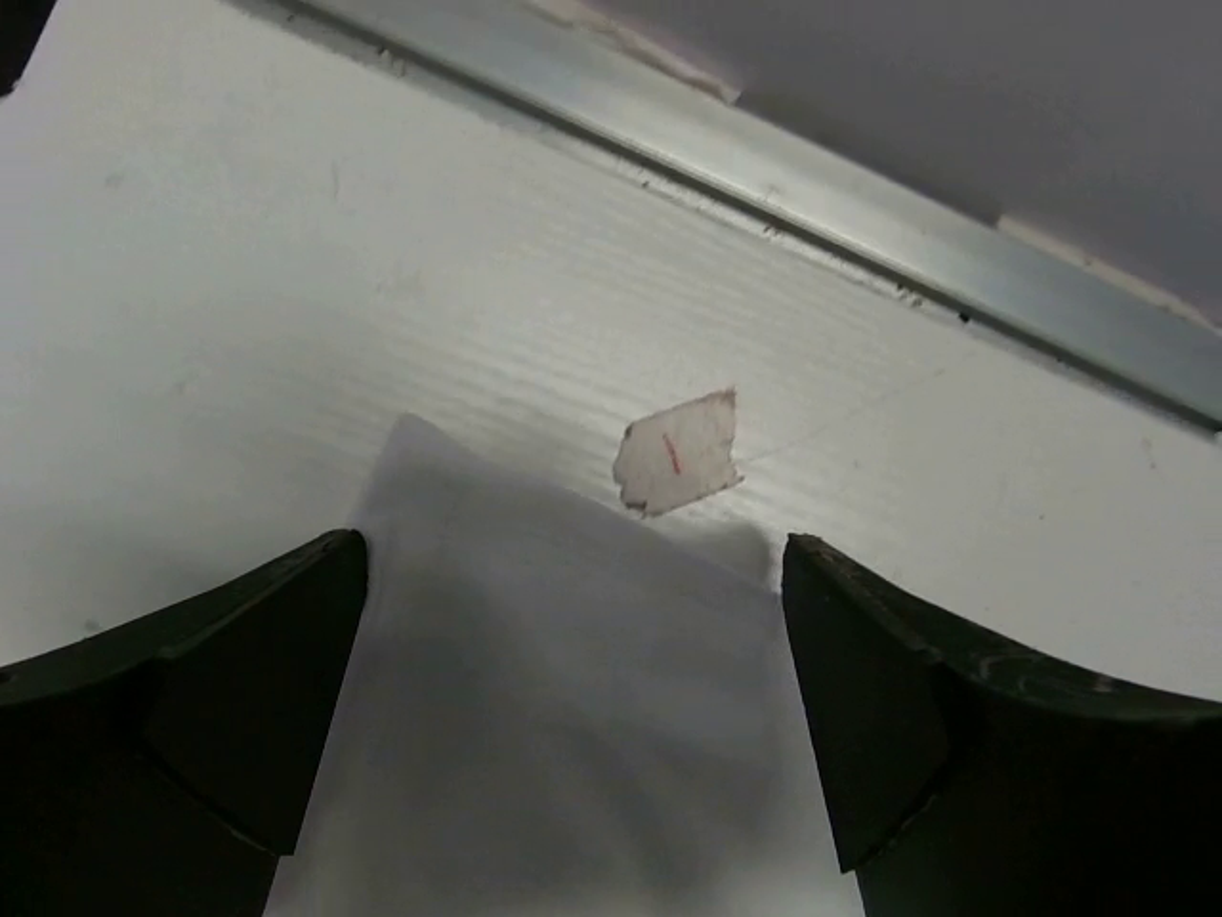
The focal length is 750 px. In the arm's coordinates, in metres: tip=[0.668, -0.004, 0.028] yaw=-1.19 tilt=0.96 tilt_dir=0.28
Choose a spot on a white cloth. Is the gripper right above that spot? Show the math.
White cloth: pixel (569, 726)
Spot straight below the gripper: (564, 547)
Offset right in the picture ~ 0.002 m
Offset up in the picture ~ -0.038 m
Picture right, in the arm's axes = (cos(yaw), sin(yaw)) = (cos(-1.19), sin(-1.19)) = (0.372, -0.928)
Picture up, in the arm's axes = (-sin(yaw), cos(yaw)) = (0.928, 0.372)
Move = offset right * picture right + offset up * picture up = 0.002 * (0.372, -0.928) + (-0.038) * (0.928, 0.372) = (-0.035, -0.016) m
New position = tip + move = (0.668, -0.004) + (-0.035, -0.016) = (0.633, -0.020) m
Length of the move = sqrt((-0.035)**2 + (-0.016)**2) = 0.038 m
Lined up (within 0.02 m)? 0.038 >= 0.02, so no
